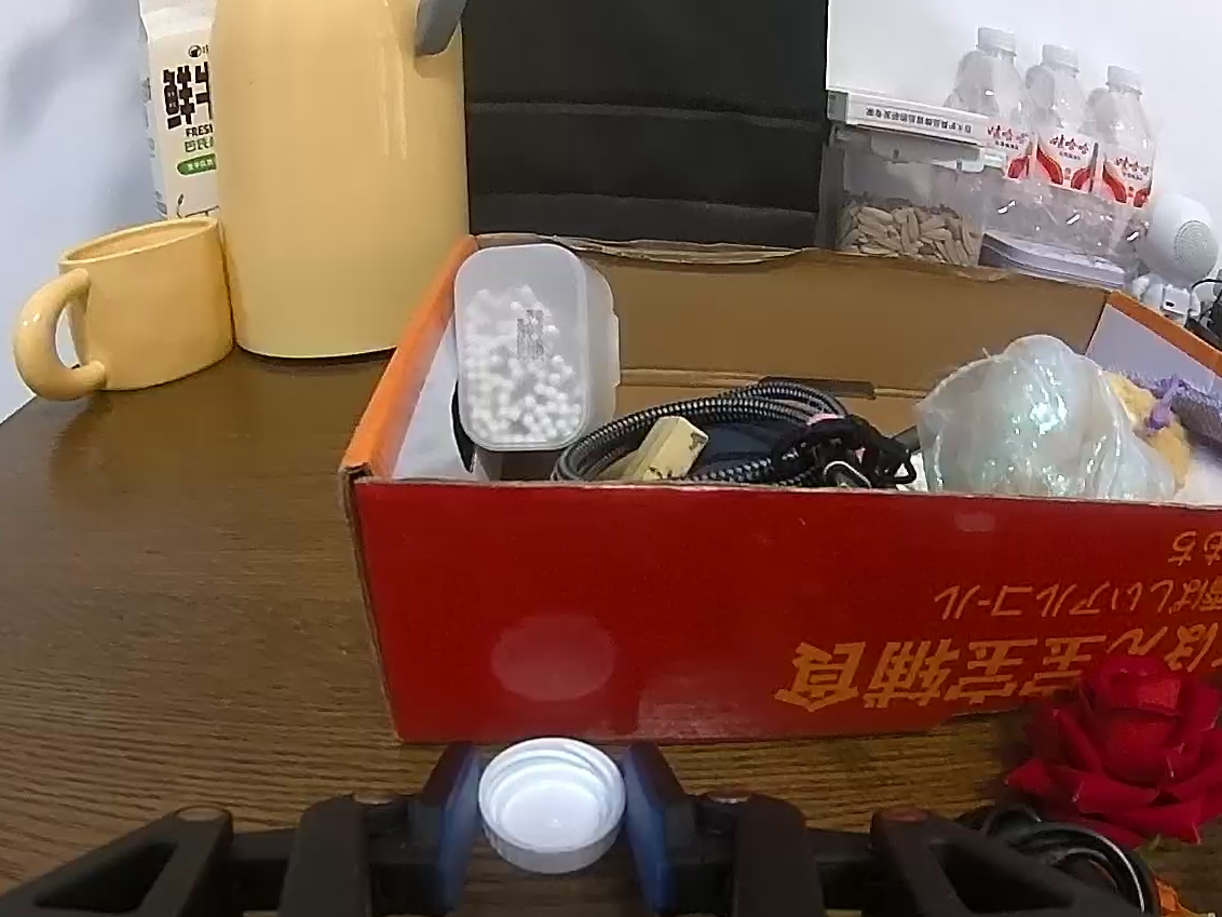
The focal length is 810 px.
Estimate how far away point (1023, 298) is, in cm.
33.7
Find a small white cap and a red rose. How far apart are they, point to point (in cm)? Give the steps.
Small white cap: pixel (552, 805), depth: about 13.0 cm
Red rose: pixel (1132, 745), depth: about 13.8 cm
Offset in the image plane: about 12.5 cm
Depth offset = 13.8 - 13.0 = 0.8 cm
Total distance = sqrt(offset in the image plane^2 + depth offset^2) = sqrt(12.5^2 + 0.8^2) = 12.5 cm
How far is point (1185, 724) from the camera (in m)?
0.134
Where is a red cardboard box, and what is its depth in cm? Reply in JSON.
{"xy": [776, 621], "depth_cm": 16.0}
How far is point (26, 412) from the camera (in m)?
0.377
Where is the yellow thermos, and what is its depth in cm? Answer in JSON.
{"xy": [344, 113], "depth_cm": 33.8}
